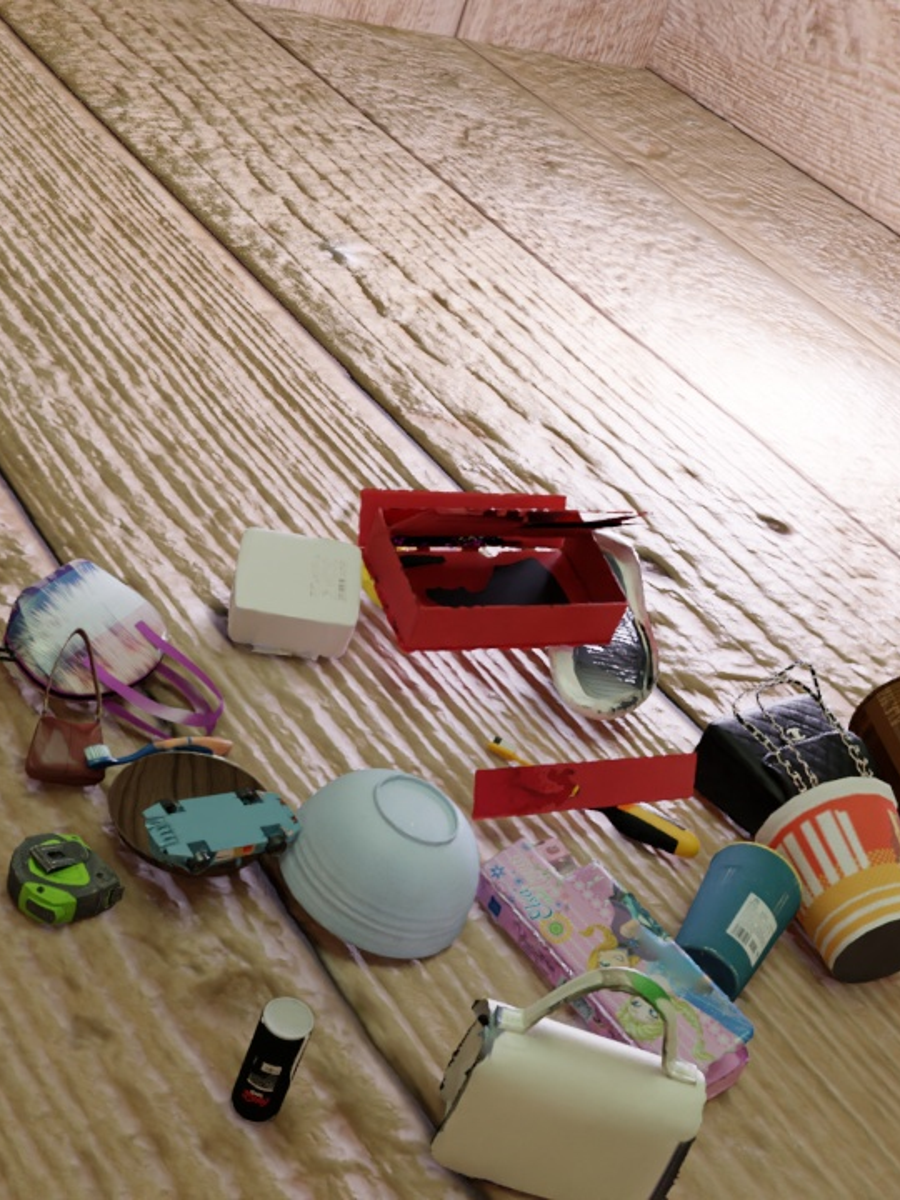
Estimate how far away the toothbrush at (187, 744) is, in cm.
112.2
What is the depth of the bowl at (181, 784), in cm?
107.8
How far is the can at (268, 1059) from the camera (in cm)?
90.8
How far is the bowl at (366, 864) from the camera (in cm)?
108.7
